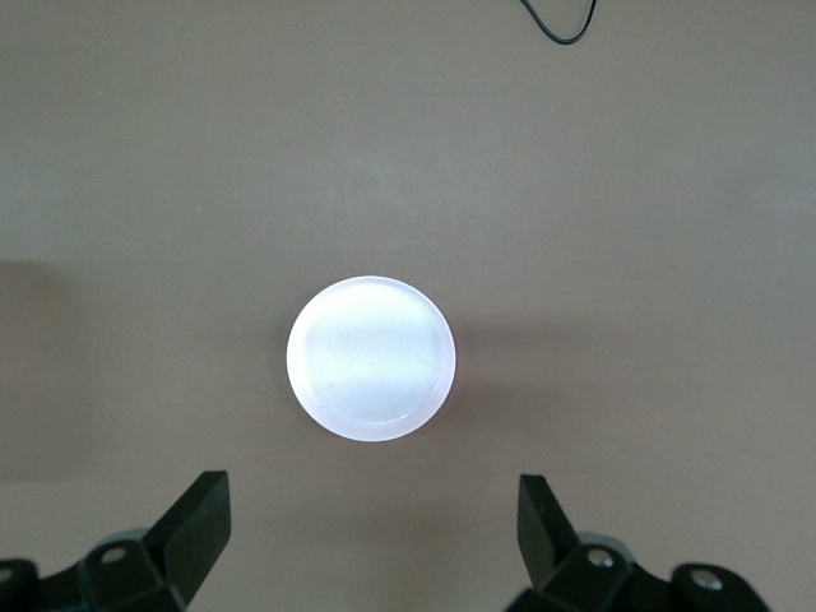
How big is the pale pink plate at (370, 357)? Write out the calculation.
True span ≈ 18.5 cm
Opposite edges: (312, 299), (430, 418)
Apparent span = √((430 − 312)² + (418 − 299)²) = 168 px
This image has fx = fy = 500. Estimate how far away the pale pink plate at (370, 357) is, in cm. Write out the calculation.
Distance = focal length × true span / apparent span = 500 × 18.5 / 168 = 55.1 cm
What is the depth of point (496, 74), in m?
0.524
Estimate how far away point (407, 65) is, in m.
0.523
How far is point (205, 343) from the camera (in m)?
0.559
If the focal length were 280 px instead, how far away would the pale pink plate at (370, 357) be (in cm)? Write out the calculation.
Distance = focal length × true span / apparent span = 280 × 18.5 / 168 = 30.8 cm
